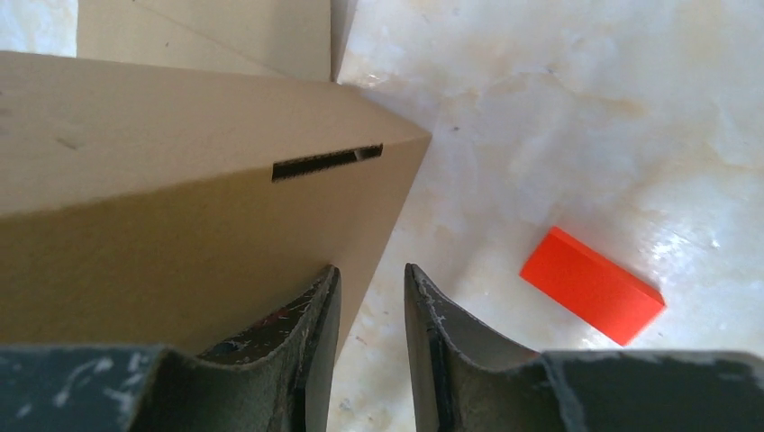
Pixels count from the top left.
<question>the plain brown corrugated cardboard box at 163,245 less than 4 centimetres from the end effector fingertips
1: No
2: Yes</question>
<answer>1</answer>
